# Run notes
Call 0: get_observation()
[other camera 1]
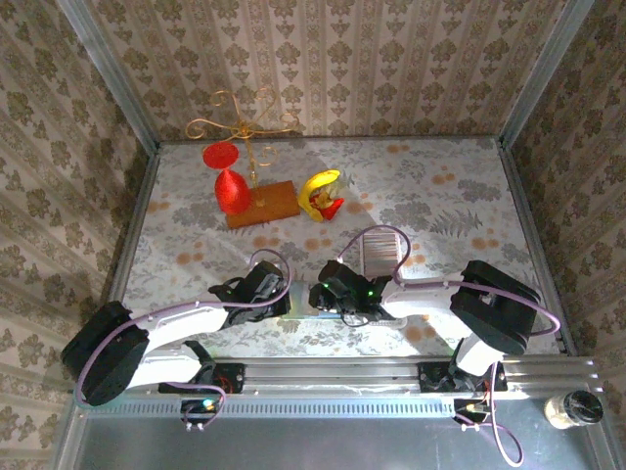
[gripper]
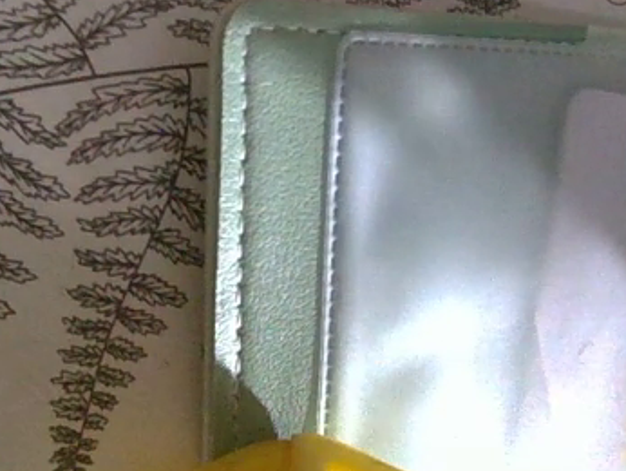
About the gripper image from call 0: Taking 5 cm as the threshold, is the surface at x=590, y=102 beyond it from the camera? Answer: yep
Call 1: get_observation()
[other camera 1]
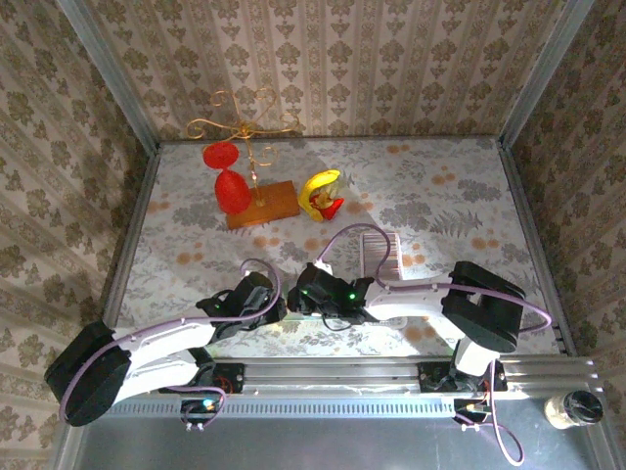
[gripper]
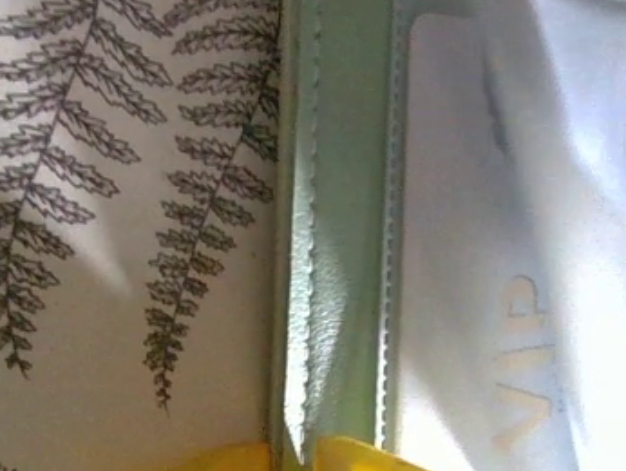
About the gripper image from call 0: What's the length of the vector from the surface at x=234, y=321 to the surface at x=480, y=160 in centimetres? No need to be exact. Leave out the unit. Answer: 4
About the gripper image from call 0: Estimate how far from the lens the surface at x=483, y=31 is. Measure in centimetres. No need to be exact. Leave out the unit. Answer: 10
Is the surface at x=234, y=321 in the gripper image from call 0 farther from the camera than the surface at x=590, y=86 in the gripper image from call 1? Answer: nope
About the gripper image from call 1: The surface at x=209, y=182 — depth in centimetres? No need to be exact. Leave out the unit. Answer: 9
